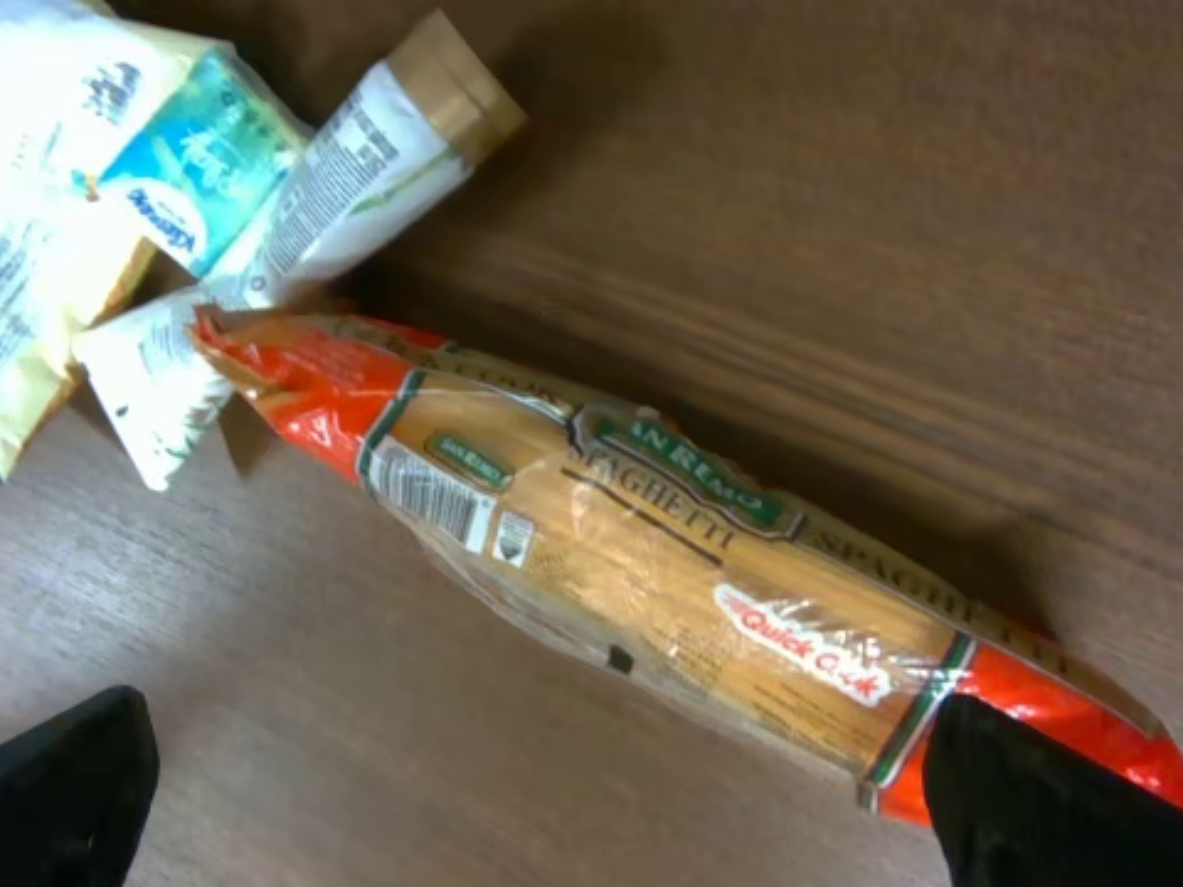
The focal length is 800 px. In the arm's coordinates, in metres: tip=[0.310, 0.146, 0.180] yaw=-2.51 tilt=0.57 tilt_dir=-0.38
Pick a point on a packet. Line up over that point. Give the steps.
Packet: pixel (674, 570)
Spot straight below the gripper: (695, 588)
Offset right in the image: about -0.005 m
Offset up in the image: about 0.005 m
Image right, in the arm's axes = (cos(yaw), sin(yaw)) = (cos(-2.51), sin(-2.51)) = (-0.807, -0.590)
Image up, in the arm's axes = (-sin(yaw), cos(yaw)) = (0.590, -0.807)
Move = offset right * image right + offset up * image up = -0.005 * (-0.807, -0.590) + 0.005 * (0.590, -0.807) = (0.007, -0.001) m
Goal = tip + move = (0.310, 0.146) + (0.007, -0.001) = (0.317, 0.145) m
Distance to move = sqrt(0.007^2 + (-0.001)^2) = 0.007 m
Lined up already (within 0.02 m)? 0.007 < 0.02, so yes
